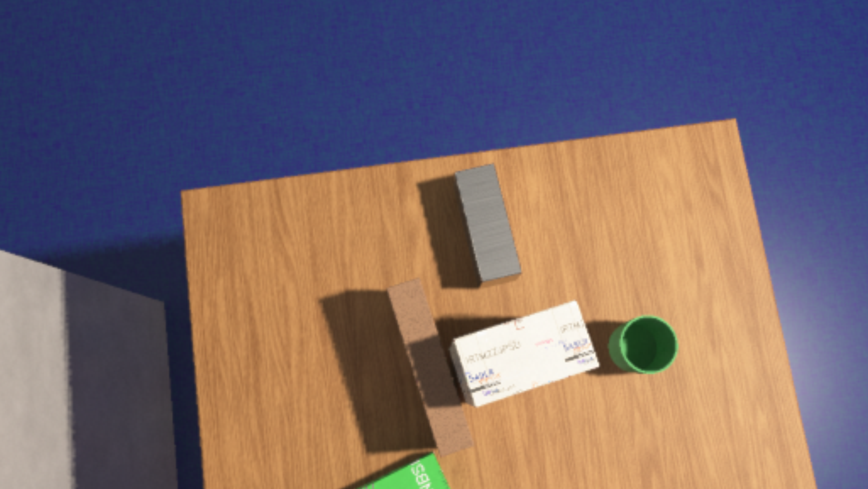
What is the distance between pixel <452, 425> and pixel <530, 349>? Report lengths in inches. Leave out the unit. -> 4.0
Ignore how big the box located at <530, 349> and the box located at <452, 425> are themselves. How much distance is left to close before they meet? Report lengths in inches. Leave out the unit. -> 0.3
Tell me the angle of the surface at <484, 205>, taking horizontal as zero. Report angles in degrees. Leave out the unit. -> 0
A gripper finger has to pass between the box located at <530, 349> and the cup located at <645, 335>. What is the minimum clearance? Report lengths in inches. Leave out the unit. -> 1.7
